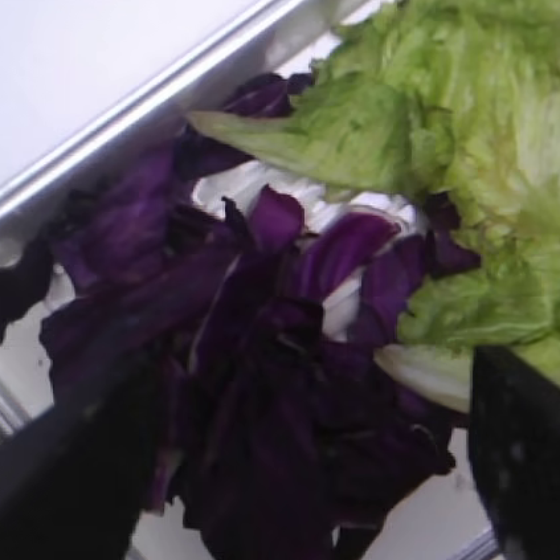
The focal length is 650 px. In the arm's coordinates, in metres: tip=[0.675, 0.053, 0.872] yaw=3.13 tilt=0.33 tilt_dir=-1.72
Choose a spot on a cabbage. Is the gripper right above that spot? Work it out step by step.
Cabbage: pixel (270, 396)
Where the gripper would land: (302, 341)
Gap right in the image ≈ -0.009 m
Gap up in the image ≈ -0.015 m
Image right, in the arm's axes = (cos(yaw), sin(yaw)) = (cos(3.13), sin(3.13)) = (-1.000, 0.012)
Image up, in the arm's axes = (-sin(yaw), cos(yaw)) = (-0.012, -1.000)
Move = gap right × image right + gap up × image up = -0.009 × (-1.000, 0.012) + (-0.015) × (-0.012, -1.000) = (0.009, 0.015) m
Target = tip + move = (0.675, 0.053) + (0.009, 0.015) = (0.684, 0.068) m
Length of the move = √(0.009² + 0.015²) = 0.017 m
Lined up (within 0.02 m)? 0.017 < 0.02, so yes
